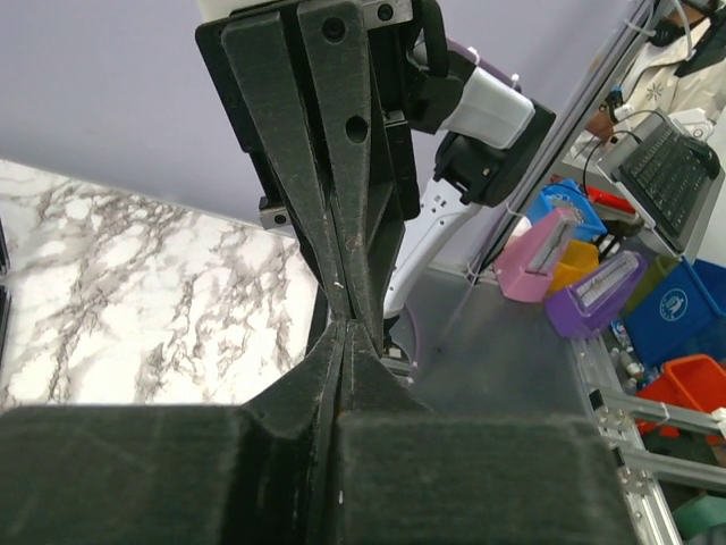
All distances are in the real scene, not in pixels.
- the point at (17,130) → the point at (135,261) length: 35.8 cm
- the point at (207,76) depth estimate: 72.1 cm
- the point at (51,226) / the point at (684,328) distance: 239.3 cm
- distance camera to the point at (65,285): 65.8 cm
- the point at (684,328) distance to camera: 202.3 cm
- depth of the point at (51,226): 72.2 cm
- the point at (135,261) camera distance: 72.6 cm
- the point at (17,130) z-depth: 79.8 cm
